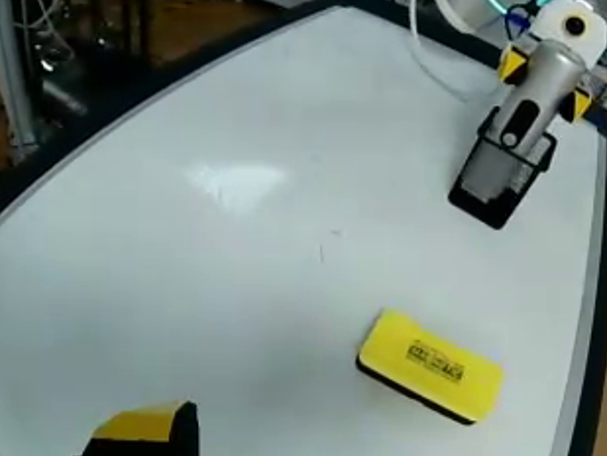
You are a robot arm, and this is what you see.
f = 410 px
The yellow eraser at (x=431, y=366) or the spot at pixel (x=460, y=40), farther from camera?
The spot at pixel (x=460, y=40)
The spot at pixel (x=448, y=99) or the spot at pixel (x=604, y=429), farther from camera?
The spot at pixel (x=604, y=429)
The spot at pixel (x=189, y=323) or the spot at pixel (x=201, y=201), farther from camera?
The spot at pixel (x=201, y=201)
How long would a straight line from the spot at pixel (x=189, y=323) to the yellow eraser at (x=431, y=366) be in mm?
194 mm
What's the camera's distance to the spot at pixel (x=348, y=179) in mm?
442 mm
